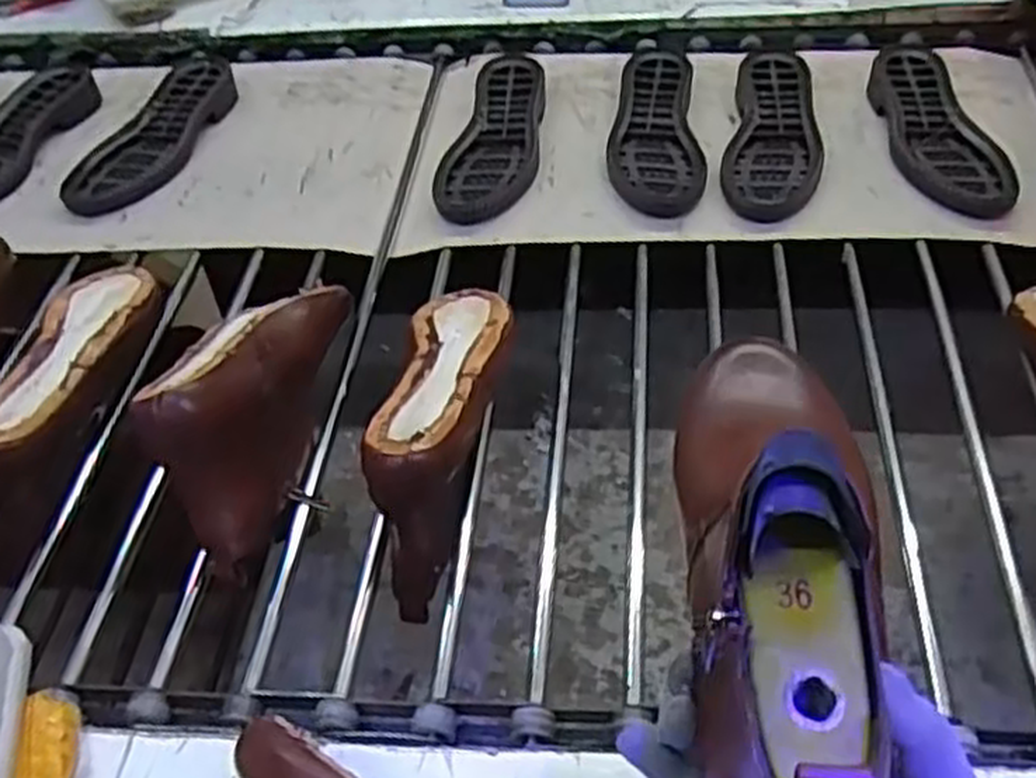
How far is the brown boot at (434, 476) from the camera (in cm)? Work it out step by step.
Opposite edges: (493, 290), (403, 621)
Actual span ≈ 24.7 cm
Span in pixels = √((493 − 403)² + (621 − 290)²) = 343 px
Focal length ≈ 960 px
Depth = focal length × actual span / span in pixels = 960 × 24.7 / 343 = 69.1 cm
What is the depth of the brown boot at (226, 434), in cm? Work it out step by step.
Opposite edges: (321, 286), (232, 582)
Actual span ≈ 22.0 cm
Span in pixels = √((321 − 232)² + (582 − 286)²) = 309 px
Depth = focal length × actual span / span in pixels = 960 × 22.0 / 309 = 68.3 cm
